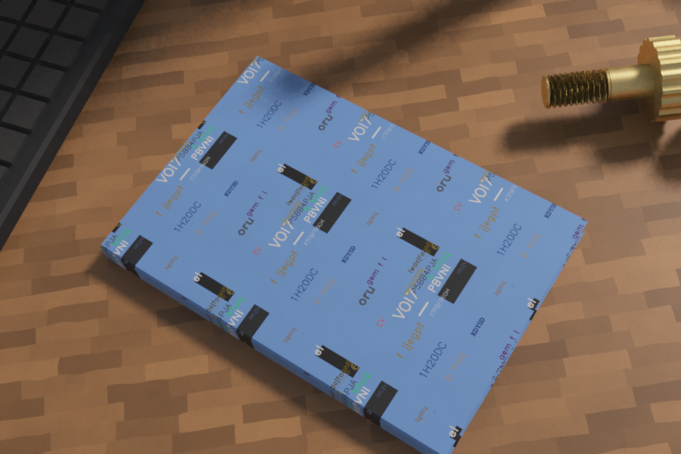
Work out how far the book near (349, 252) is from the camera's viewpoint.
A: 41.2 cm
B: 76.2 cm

A

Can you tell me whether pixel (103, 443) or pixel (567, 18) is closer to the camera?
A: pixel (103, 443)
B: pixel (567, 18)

A

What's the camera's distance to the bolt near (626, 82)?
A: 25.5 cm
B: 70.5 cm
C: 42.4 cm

C

